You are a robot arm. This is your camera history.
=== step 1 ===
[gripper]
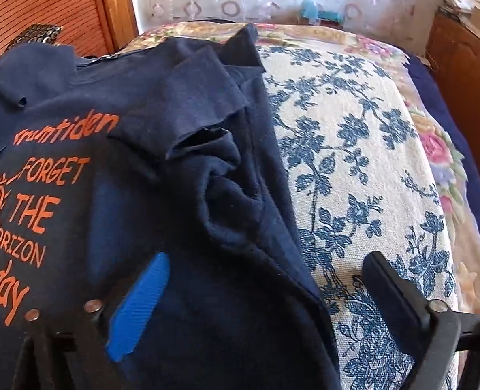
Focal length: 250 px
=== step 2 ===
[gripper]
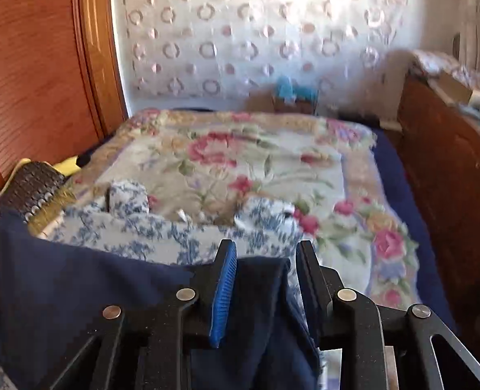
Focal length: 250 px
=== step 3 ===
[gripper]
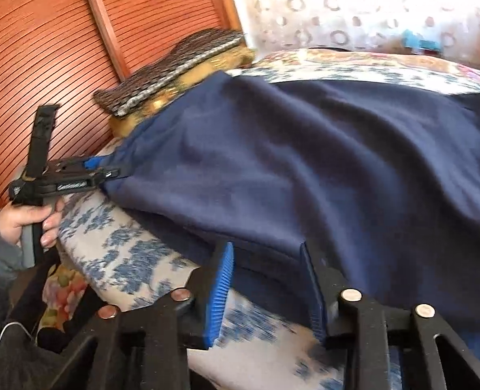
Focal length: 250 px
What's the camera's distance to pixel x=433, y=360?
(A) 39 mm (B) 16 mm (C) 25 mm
A
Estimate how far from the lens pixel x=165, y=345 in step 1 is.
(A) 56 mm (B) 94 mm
B
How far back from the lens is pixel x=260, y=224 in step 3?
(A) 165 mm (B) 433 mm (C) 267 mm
A
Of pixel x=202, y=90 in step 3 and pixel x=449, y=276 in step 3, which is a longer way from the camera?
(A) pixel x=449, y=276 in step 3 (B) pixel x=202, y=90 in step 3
B
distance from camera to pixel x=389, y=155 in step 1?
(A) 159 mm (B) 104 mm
A
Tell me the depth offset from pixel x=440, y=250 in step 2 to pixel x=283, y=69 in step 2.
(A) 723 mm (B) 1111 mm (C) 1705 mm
A
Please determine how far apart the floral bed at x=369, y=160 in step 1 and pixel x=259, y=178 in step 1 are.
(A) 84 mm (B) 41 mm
A
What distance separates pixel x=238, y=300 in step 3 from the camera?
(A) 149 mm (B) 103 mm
A
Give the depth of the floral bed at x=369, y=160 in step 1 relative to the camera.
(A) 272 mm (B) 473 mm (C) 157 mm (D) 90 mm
C
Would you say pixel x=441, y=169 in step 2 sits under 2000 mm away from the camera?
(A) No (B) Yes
B
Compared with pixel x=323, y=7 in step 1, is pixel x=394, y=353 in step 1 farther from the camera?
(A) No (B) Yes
A
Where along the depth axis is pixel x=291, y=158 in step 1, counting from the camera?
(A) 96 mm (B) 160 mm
B
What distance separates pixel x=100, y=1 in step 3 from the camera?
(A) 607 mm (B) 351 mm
A
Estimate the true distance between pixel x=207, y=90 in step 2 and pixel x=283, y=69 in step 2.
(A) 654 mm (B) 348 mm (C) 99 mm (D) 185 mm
A
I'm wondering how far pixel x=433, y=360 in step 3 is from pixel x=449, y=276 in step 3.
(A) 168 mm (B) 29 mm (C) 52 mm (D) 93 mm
D
